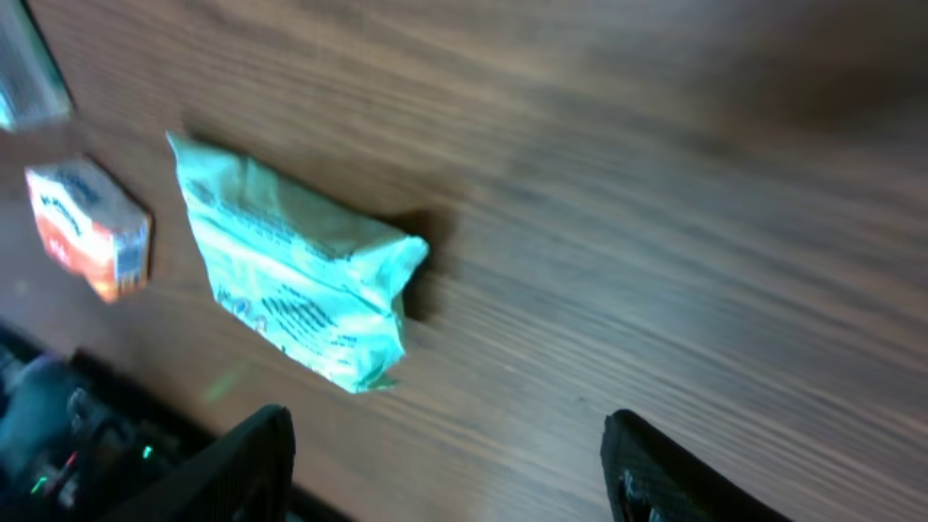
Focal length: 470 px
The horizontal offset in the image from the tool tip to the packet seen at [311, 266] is 5.0cm left.
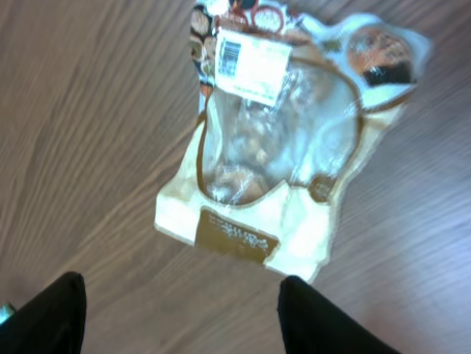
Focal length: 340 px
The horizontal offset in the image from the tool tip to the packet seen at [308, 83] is 7.5cm right.
